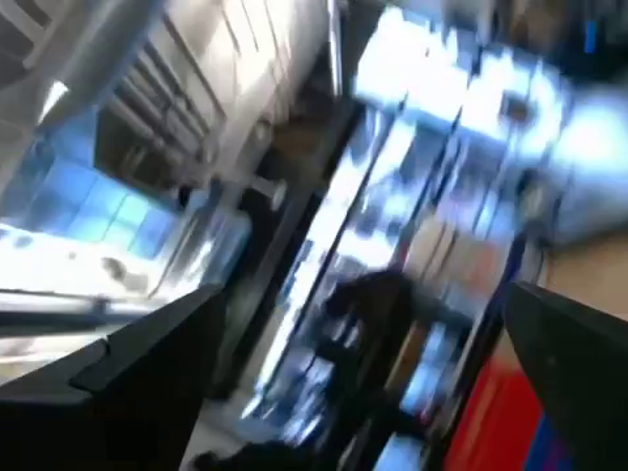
distance camera point (x=183, y=364)
(in metres) Tell me briefly.

Depth: 0.08m.

What distance separates point (x=263, y=250) from the camera? (in metres) Tell me briefly.

I'd estimate 3.32m.

depth of point (x=7, y=101)
(in metres) Tell me briefly.

Estimated at 1.87m.

